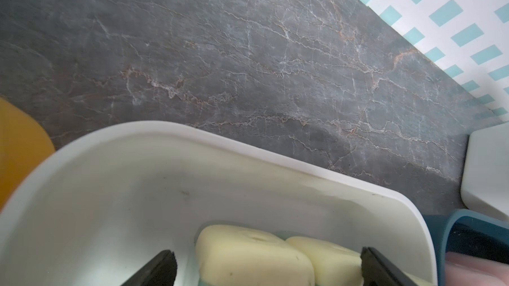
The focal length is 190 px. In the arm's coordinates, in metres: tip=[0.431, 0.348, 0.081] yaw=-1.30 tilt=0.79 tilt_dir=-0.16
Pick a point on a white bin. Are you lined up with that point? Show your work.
White bin: at (121, 197)
Going straight down, the gripper lands at: (267, 265)
Gap right in the image ≈ -0.080 m
Gap up in the image ≈ 0.033 m
Image right, in the arm's axes = (cos(yaw), sin(yaw)) = (cos(-1.30), sin(-1.30)) = (0.267, -0.964)
Image up, in the arm's axes = (-sin(yaw), cos(yaw)) = (0.964, 0.267)
Move = gap right × image right + gap up × image up = -0.080 × (0.267, -0.964) + 0.033 × (0.964, 0.267) = (0.010, 0.086) m
New position = tip + move = (0.431, 0.348) + (0.010, 0.086) = (0.441, 0.434) m
Length of the move = √(0.010² + 0.086²) = 0.087 m
Lined up (within 0.02 m)? 0.087 ≥ 0.02, so no
